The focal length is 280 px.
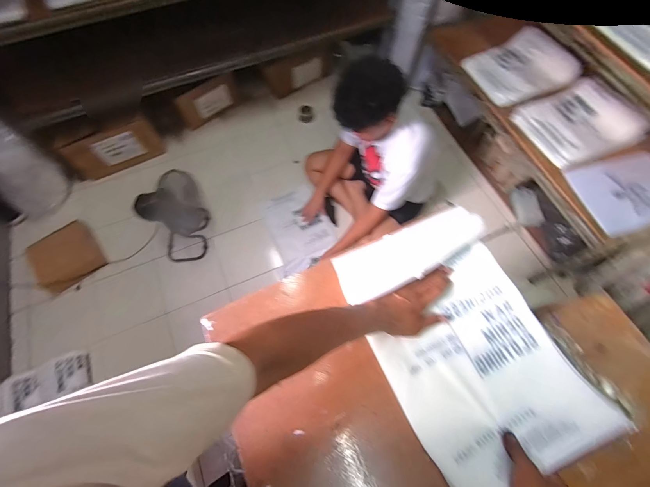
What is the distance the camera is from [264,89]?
5.439 feet

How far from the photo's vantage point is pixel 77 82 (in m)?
1.199

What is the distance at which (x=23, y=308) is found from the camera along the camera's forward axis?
3.969ft

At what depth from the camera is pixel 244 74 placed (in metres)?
1.569

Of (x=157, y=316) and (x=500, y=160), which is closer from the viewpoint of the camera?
(x=157, y=316)

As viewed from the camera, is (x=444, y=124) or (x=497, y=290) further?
(x=444, y=124)

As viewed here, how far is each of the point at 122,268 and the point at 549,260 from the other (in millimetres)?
2025

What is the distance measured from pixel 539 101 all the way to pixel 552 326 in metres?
1.107

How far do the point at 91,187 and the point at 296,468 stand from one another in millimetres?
1713

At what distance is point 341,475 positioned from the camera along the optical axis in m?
0.450

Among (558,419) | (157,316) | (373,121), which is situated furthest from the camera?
(157,316)

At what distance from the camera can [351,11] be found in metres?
1.544

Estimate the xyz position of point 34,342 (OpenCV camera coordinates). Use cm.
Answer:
(-122.0, 41.4, 118.3)

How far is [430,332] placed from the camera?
0.511 m

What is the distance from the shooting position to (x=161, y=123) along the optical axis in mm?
1486

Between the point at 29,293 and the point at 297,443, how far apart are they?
1457 mm

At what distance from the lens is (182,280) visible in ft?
4.401

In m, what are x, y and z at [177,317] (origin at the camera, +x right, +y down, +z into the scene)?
(-0.672, 0.335, 1.285)

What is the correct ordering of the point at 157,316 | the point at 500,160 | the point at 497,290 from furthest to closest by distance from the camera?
1. the point at 500,160
2. the point at 157,316
3. the point at 497,290

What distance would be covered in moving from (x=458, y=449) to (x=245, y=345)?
36.3 centimetres

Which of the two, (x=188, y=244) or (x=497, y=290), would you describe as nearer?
(x=497, y=290)

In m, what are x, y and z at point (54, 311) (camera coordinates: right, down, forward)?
(-1.180, 0.298, 1.232)

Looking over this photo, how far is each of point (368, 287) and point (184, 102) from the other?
1525 mm
